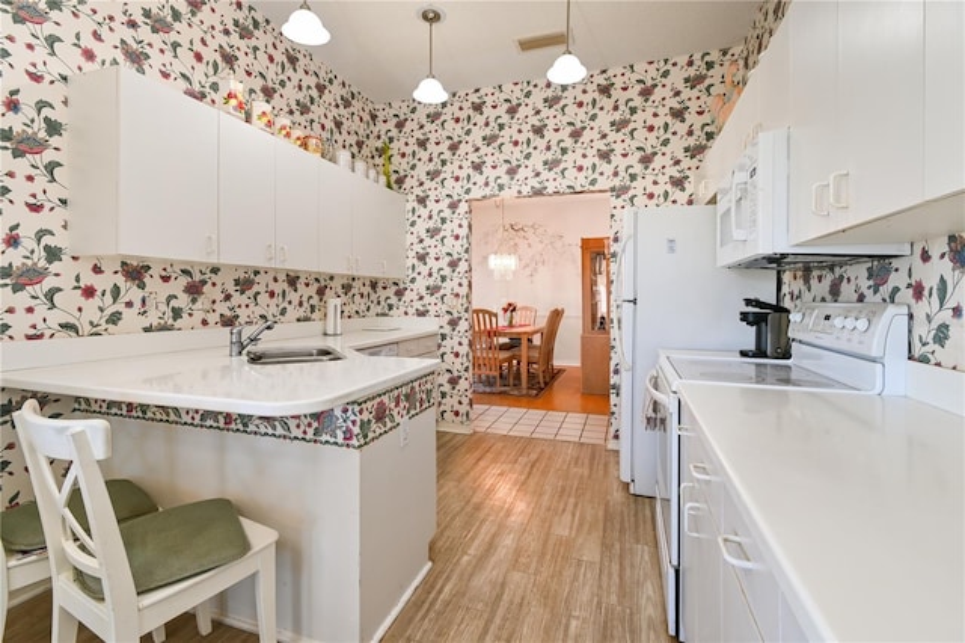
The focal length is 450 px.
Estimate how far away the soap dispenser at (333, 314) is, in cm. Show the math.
Opposite edges: (334, 297), (333, 336)
Actual span ≈ 27.9 cm
Apparent span = sqrt((334 - 333)^2 + (336 - 297)^2) = 39 px
Distance from the camera = focal length * actual span / apparent span = 450 * 27.9 / 39 = 321.9 cm
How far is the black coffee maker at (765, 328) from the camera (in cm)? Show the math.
Opposite edges: (759, 299), (759, 358)
Actual span ≈ 26.8 cm
Apparent span = 358 - 299 = 59 px
Distance from the camera = focal length * actual span / apparent span = 450 * 26.8 / 59 = 204.4 cm
